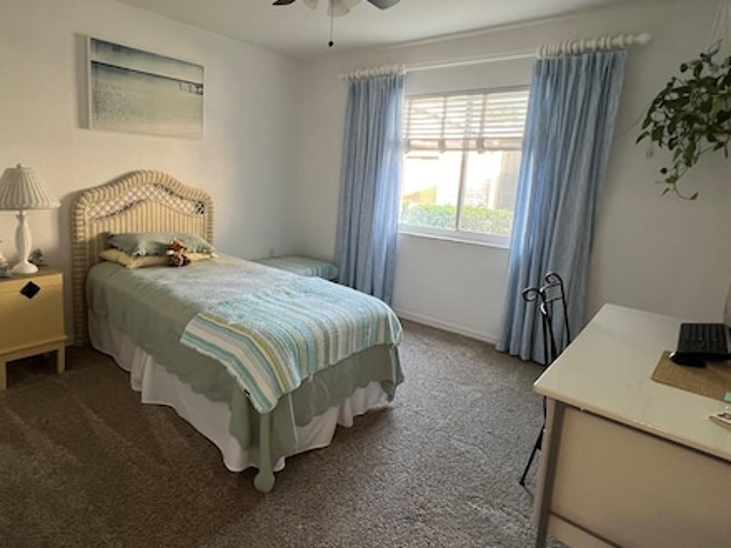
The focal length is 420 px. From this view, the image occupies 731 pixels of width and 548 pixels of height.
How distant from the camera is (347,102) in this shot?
4.11 meters

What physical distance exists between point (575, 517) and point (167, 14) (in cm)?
388

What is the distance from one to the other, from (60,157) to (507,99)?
351cm

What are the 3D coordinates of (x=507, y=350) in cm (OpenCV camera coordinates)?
(110, 59, 371)

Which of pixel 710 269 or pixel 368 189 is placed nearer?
pixel 710 269

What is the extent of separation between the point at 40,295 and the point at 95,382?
649 millimetres

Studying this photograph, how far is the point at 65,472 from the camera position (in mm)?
1808

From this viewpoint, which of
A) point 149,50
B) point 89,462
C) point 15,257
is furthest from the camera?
point 149,50

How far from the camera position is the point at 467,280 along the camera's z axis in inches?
153

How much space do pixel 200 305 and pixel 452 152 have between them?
8.81ft

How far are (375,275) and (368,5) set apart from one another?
236 cm

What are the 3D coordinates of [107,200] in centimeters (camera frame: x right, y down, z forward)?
(-200, -57, 291)

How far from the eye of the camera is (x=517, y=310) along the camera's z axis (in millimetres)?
3599

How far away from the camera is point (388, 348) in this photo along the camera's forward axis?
2565 millimetres

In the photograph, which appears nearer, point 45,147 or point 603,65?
point 45,147

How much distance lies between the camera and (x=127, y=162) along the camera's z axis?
3025 millimetres

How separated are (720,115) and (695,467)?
218 centimetres

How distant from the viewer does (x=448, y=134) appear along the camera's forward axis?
150 inches

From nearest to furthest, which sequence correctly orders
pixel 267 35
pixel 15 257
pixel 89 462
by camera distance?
pixel 89 462 → pixel 15 257 → pixel 267 35

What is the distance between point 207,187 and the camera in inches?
146

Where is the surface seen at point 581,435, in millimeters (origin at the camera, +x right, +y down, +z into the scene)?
(629, 471, 1436)

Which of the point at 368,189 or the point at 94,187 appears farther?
the point at 368,189

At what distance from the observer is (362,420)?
2.57 m
